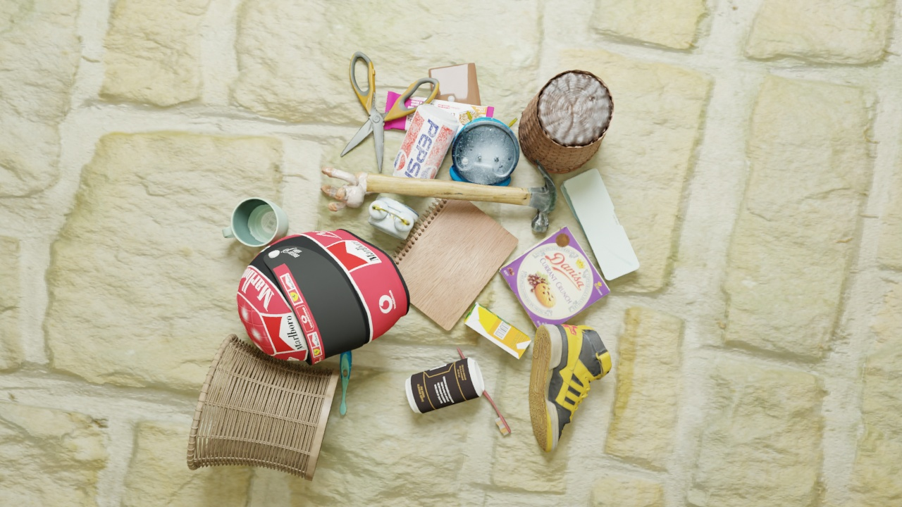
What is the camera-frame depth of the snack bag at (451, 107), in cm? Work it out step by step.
Edge pixels: (385, 109), (493, 115)
Actual size across the view ≈ 19.6 cm
Size in the image = √((493 − 385)² + (115 − 109)²) = 108 px
Focal length ≈ 650 px
Distance = focal length × actual size / size in the image = 650 × 19.6 / 108 = 118.0 cm
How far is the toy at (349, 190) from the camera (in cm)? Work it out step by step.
Edge pixels: (320, 189), (367, 189)
Actual size across the view ≈ 8.3 cm
Size in the image = 367 − 320 = 47 px
Distance = focal length × actual size / size in the image = 650 × 8.3 / 47 = 114.8 cm
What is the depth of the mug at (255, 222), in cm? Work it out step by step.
Edge pixels: (222, 229), (287, 229)
Actual size across the view ≈ 11.4 cm
Size in the image = 287 − 222 = 65 px
Distance = focal length × actual size / size in the image = 650 × 11.4 / 65 = 114.0 cm
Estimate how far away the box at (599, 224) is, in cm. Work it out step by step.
Edge pixels: (577, 175), (622, 275)
Actual size across the view ≈ 19.8 cm
Size in the image = √((622 − 577)² + (275 − 175)²) = 110 px
Distance = focal length × actual size / size in the image = 650 × 19.8 / 110 = 117.0 cm
